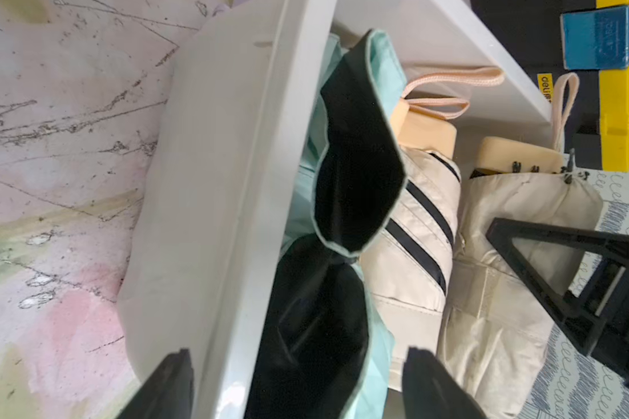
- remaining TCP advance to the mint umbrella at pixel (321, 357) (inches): 1.2
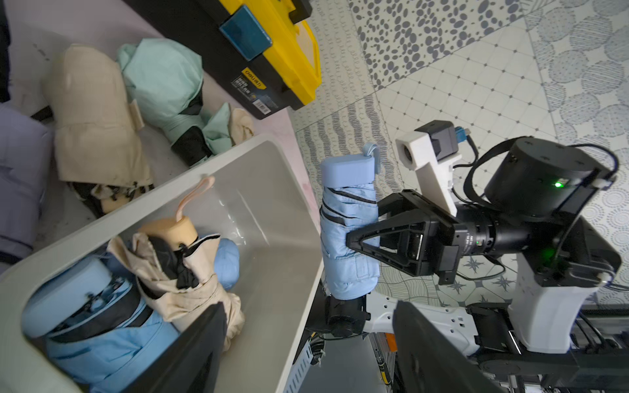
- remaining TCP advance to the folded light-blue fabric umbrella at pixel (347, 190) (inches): 5.5
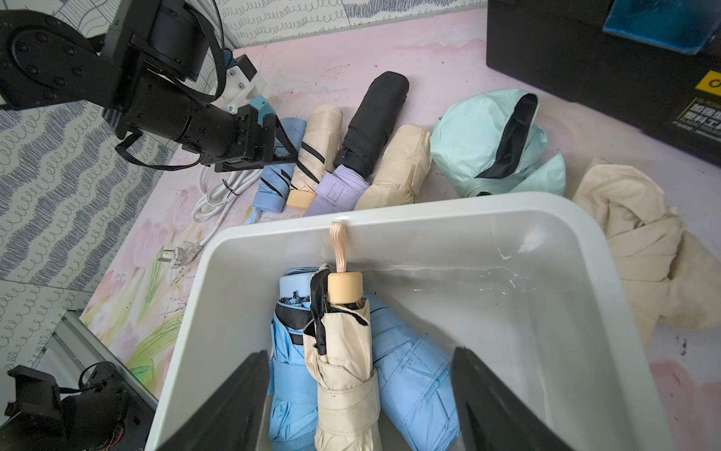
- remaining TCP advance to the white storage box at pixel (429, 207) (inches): 3.7
